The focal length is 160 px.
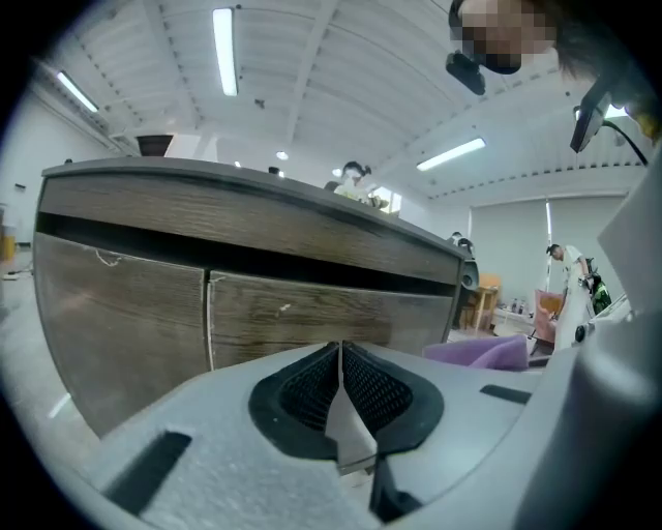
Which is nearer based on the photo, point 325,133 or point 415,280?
point 415,280

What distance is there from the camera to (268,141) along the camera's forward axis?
226.6 centimetres

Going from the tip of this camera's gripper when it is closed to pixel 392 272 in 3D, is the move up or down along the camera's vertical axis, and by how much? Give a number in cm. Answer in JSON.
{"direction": "up", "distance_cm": 4.3}

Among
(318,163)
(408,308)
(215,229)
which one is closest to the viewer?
(215,229)

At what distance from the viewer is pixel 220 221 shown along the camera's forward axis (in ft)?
0.358

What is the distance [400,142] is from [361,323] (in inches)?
120.87

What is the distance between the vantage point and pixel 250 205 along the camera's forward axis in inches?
4.59

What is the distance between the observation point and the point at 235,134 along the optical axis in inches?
79.80

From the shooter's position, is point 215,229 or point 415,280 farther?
point 415,280

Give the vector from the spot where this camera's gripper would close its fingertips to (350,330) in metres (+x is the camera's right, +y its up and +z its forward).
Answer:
(0.007, -0.024, 0.063)

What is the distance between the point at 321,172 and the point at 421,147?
1924mm

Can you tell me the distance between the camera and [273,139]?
2283 millimetres

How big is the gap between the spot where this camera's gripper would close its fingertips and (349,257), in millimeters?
77

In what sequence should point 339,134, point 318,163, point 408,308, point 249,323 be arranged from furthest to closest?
point 318,163 → point 339,134 → point 408,308 → point 249,323

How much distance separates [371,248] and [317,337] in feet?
0.372

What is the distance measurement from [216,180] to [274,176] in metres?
0.050

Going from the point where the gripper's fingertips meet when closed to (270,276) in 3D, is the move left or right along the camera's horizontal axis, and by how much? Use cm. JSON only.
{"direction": "left", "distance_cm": 7.0}

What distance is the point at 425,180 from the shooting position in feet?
9.933

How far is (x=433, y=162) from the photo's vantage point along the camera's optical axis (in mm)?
1952

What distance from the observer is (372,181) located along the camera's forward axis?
3156 mm

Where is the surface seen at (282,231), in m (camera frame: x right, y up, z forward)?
(-0.047, 0.029, 0.130)

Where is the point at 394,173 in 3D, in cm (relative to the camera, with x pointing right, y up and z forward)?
(127.9, 202.6, 308.0)

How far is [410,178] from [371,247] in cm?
389.4

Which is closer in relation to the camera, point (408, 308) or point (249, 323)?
point (249, 323)

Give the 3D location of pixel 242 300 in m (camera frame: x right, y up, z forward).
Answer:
(-0.086, -0.033, 0.127)

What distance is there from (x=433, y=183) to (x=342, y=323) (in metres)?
3.330

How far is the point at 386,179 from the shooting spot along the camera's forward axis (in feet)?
10.481
